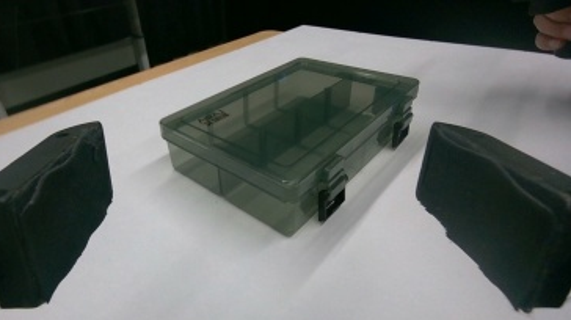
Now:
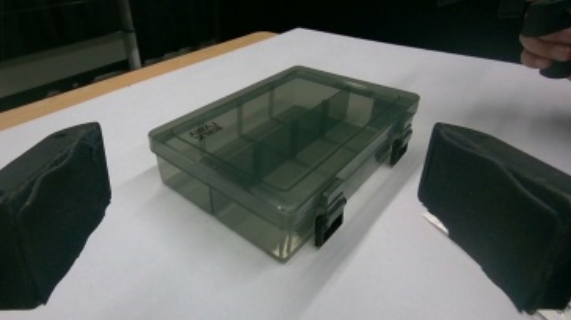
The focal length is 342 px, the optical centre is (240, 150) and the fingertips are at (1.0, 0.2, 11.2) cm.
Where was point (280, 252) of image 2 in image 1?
[285, 226]
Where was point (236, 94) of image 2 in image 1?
[242, 85]
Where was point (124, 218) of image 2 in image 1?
[138, 202]
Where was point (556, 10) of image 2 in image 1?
out of view
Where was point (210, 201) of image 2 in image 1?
[219, 183]
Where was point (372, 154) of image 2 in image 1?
[373, 135]
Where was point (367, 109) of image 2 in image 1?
[370, 96]
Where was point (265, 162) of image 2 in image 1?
[271, 147]
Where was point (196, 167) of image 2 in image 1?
[207, 150]
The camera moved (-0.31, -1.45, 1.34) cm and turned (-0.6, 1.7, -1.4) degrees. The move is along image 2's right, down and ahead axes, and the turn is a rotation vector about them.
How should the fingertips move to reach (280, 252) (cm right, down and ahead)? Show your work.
In image 1: (285, 226)
Lens distortion: small
Corrected for the turn = (285, 226) rotated by (0.6, -1.7, 1.4) degrees = (273, 223)
Parallax in y = 223 - 252 = -29 px
Pixels from centre = 223 - 150 = 73 px
Depth = (focal length · move down - pixels from centre · move ahead) / parallax = (342 · (-1.45) - 73 · 1.34) / (-29) = (-495.9 - 97.82) / (-29) = -593.72 / (-29) = 20.5 cm
Right of the camera = (x - centre x) · depth / focal length = (280 - 240) · 20.5 / 342 = 2.4 cm
Down from the camera = (y - centre y) · depth / focal length = (252 - 150) · 20.5 / 342 = 6.1 cm
From the fingertips = (right, down, depth) - fingertips = (2.4, 6.1, 20.5) - (1.0, 0.2, 11.2) = (1.4, 5.9, 9.3) cm
Between the fingers? no
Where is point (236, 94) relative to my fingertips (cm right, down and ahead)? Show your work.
In image 1: (242, 85)
Lens distortion: small
Corrected for the turn = (242, 85) rotated by (0.6, -1.7, 1.4) degrees = (233, 81)
Parallax in y = 81 - 94 = -13 px
Pixels from centre = 81 - 150 = -69 px
Depth = (focal length · move down - pixels from centre · move ahead) / parallax = (342 · (-1.45) - (-69) · 1.34) / (-13) = (-495.9 - (-92.46)) / (-13) = -403.44 / (-13) = 31.0 cm
Right of the camera = (x - centre x) · depth / focal length = (236 - 240) · 31.0 / 342 = -0.4 cm
Down from the camera = (y - centre y) · depth / focal length = (94 - 150) · 31.0 / 342 = -5.1 cm
From the fingertips = (right, down, depth) - fingertips = (-0.4, -5.1, 31.0) - (1.0, 0.2, 11.2) = (-1.4, -5.3, 19.8) cm
Between the fingers? no
